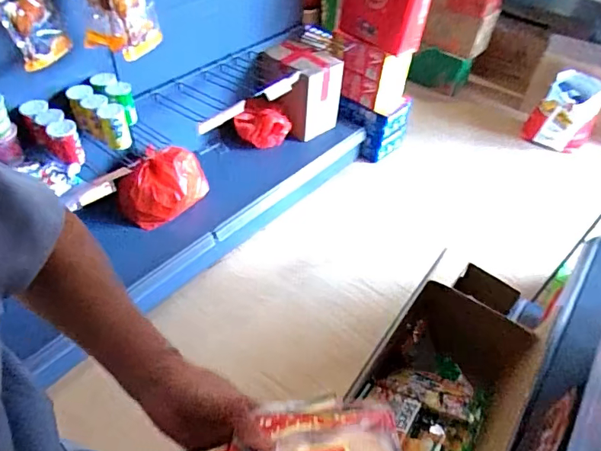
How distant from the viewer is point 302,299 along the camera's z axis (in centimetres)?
155.0

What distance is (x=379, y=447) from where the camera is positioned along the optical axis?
44.4cm

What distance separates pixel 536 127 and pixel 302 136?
1034 mm

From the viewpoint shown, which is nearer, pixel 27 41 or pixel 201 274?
pixel 27 41

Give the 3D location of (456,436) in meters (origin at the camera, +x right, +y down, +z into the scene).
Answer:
(0.306, 0.417, 0.911)

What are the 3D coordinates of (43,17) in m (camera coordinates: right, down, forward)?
(-0.609, -0.491, 1.078)

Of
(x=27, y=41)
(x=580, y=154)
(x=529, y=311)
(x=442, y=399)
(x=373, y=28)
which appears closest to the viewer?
(x=442, y=399)

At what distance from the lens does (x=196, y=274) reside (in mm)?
1566

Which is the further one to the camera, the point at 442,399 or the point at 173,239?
the point at 173,239

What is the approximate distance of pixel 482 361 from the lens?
98.3 cm

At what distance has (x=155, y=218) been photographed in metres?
1.474

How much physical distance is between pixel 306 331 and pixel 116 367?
1.107m

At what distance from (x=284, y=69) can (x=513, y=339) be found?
1.217 meters

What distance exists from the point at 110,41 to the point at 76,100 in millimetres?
199

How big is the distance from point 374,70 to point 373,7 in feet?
0.730

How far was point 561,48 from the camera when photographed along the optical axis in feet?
8.144

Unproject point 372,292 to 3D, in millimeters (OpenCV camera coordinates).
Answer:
(238, 226, 1559)

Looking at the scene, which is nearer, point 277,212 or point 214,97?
point 214,97

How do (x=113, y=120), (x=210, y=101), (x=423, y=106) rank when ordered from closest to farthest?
(x=113, y=120) → (x=210, y=101) → (x=423, y=106)

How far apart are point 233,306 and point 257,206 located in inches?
14.38

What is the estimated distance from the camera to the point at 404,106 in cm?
197.3

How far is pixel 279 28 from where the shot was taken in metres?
1.877

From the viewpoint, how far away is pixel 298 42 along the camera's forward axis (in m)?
1.851
